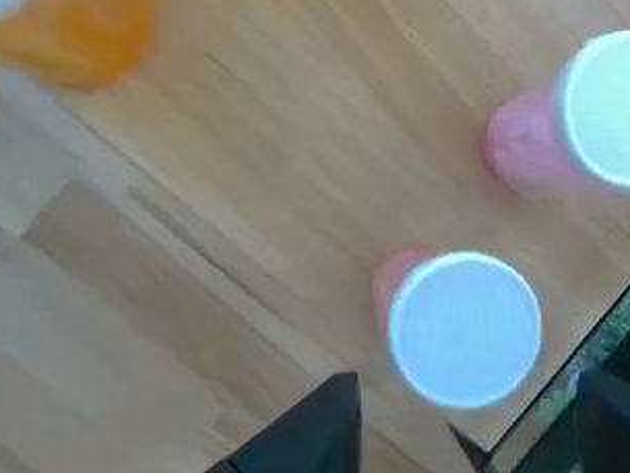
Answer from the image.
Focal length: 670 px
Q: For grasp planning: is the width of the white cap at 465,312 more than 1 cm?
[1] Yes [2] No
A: 1
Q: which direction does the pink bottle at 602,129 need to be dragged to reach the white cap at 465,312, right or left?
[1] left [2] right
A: 1
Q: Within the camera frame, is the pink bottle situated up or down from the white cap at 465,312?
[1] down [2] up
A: 2
